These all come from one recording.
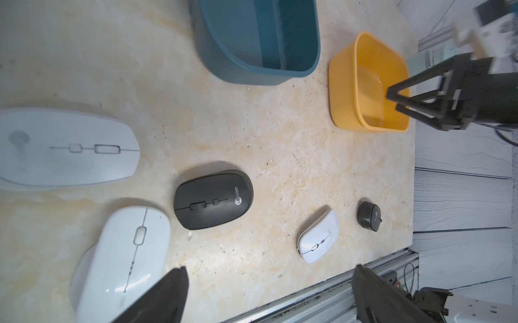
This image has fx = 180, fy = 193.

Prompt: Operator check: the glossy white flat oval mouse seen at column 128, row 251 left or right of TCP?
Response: Left.

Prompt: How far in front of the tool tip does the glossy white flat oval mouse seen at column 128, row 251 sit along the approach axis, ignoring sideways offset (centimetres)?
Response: Approximately 5.1 cm.

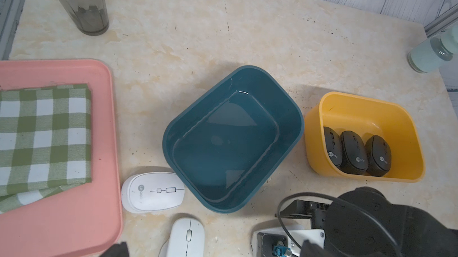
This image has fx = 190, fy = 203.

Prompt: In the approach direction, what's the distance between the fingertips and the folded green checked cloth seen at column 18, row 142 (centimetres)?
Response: Approximately 18.0 cm.

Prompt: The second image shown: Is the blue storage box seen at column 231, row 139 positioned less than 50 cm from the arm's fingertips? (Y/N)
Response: Y.

